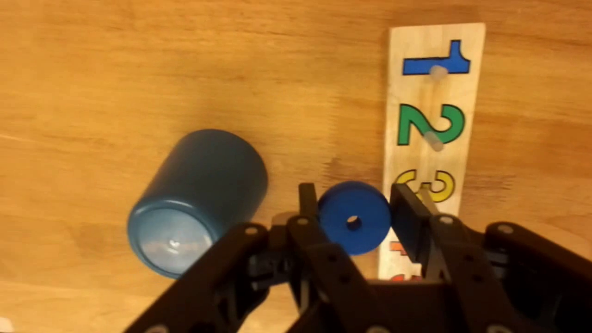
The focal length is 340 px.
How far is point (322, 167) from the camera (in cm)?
25.1
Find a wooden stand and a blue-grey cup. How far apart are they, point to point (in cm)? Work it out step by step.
Wooden stand: at (425, 93), depth ≈ 22.0 cm
Blue-grey cup: at (199, 180), depth ≈ 19.2 cm
Gap across the image ≈ 15.0 cm
Depth gap = 22.0 - 19.2 = 2.8 cm
Distance = √(gap across the image² + depth gap²) = √(15.0² + 2.8²) = 15.3 cm
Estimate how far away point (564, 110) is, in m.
0.221
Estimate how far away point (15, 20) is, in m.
0.229
